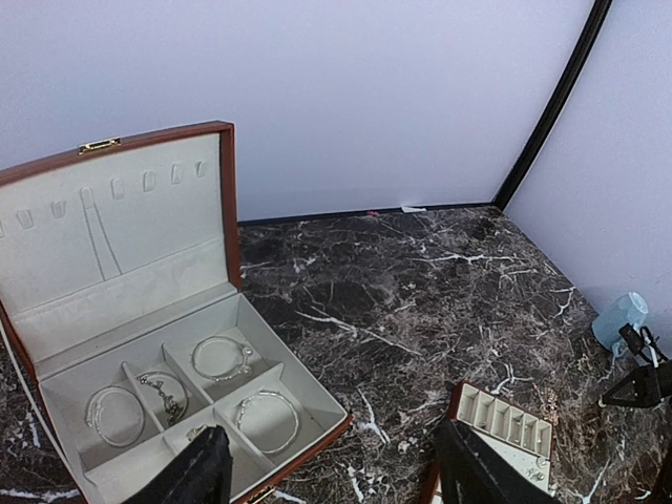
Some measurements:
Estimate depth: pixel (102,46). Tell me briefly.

Roughly 298mm.

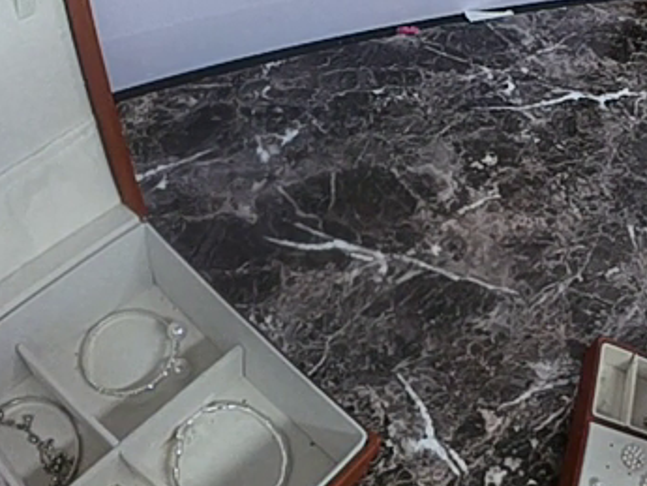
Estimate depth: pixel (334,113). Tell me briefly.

Roughly 504mm.

